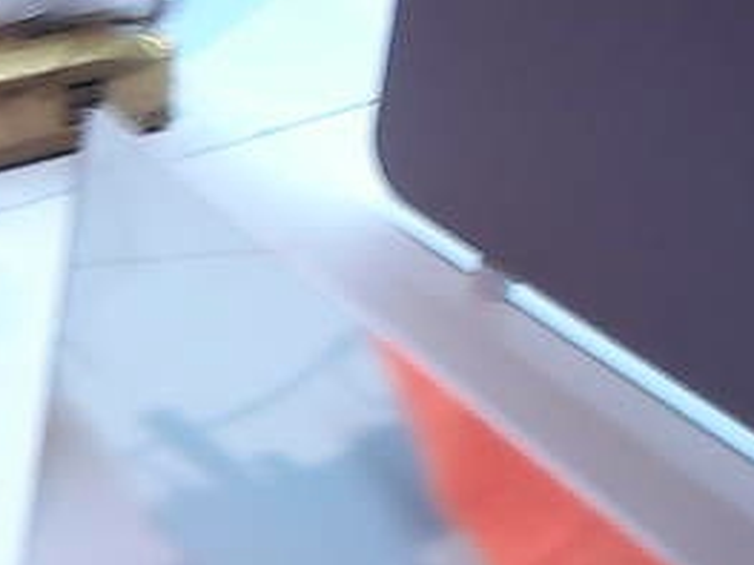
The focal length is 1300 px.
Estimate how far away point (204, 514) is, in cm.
30.0
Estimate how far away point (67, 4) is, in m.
0.756
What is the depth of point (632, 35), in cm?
58.6
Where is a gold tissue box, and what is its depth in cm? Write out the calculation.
Pixel: (1, 98)
Edges: (22, 162), (39, 25)
Apparent size = √((39 − 22)² + (162 − 25)²) = 138 px
Real size ≈ 8.0 cm
Depth = focal length × real size / apparent size = 1300 × 8.0 / 138 = 75.4 cm
